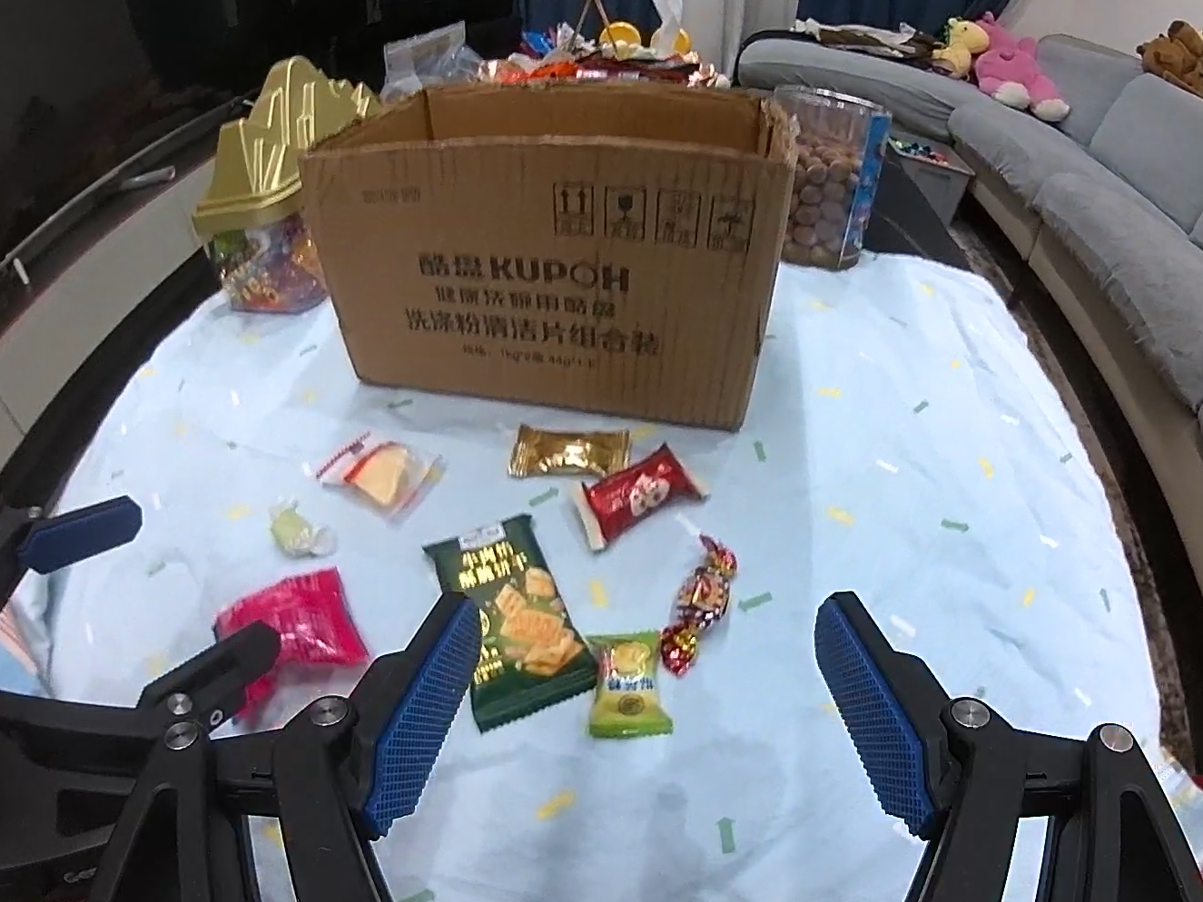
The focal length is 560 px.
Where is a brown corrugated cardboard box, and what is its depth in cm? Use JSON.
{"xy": [561, 244], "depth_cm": 23.0}
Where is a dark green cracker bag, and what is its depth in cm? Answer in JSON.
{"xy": [537, 661], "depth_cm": 20.2}
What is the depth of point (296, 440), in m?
0.28
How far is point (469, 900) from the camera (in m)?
0.14
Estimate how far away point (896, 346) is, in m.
0.37
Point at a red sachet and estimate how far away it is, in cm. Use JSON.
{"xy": [304, 608], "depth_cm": 19.5}
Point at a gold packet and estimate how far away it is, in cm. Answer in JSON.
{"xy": [541, 453], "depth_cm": 28.0}
